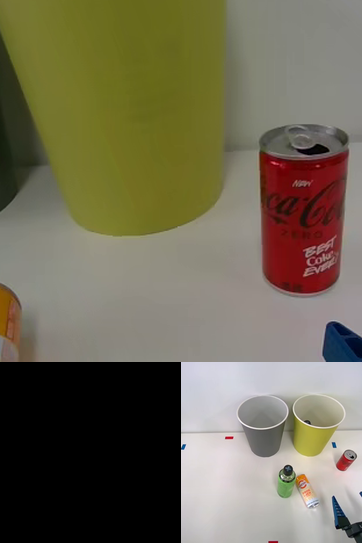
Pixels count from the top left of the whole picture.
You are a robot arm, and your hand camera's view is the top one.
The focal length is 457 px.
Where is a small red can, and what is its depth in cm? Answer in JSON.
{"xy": [304, 208], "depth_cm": 26.9}
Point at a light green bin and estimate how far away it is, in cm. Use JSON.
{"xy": [118, 74], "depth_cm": 32.3}
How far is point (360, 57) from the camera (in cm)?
47.2
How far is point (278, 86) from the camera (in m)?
0.497
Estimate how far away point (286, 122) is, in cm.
51.6
